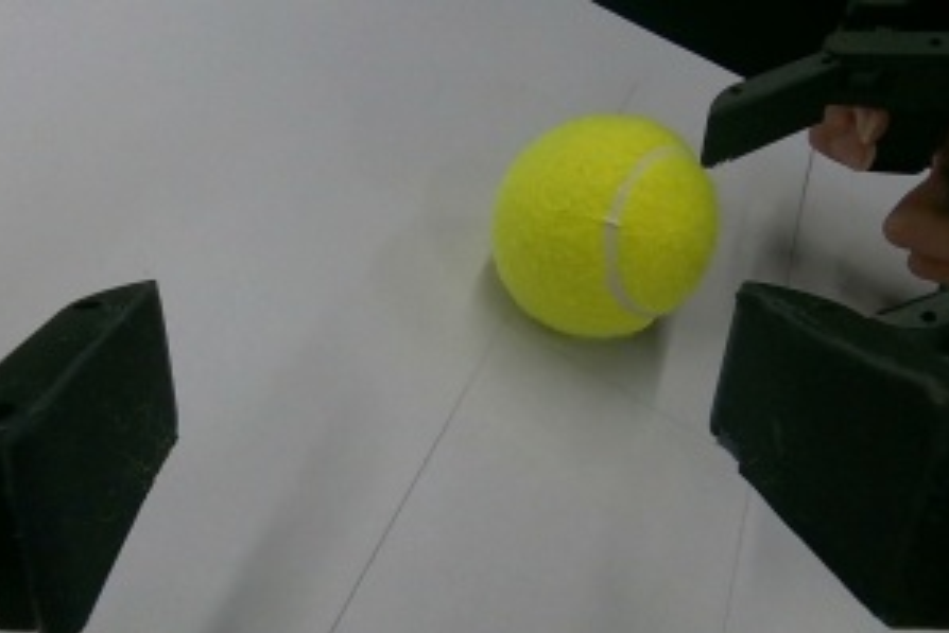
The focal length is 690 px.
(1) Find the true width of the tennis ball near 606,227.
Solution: 6.1 cm.
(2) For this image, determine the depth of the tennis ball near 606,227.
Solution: 18.3 cm.
